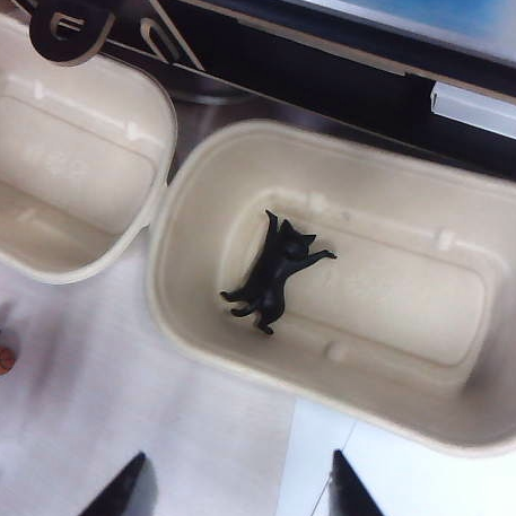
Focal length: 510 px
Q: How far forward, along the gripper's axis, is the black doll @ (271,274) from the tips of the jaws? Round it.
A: 16 cm.
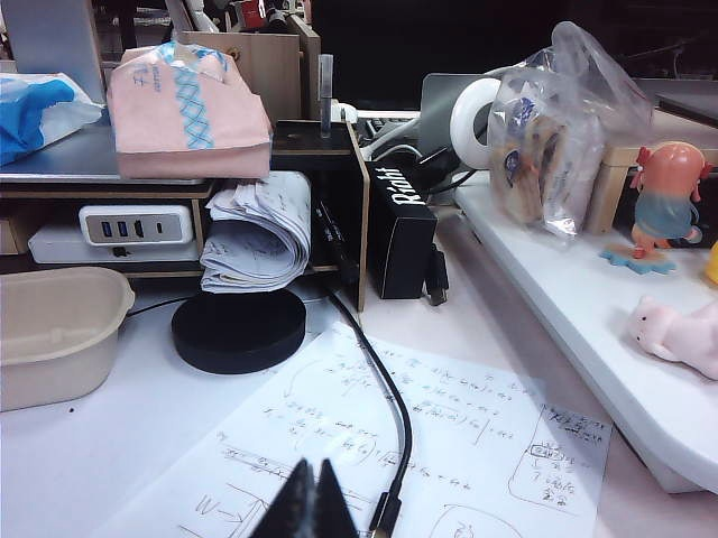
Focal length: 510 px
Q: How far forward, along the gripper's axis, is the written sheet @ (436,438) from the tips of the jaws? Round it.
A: 15 cm.
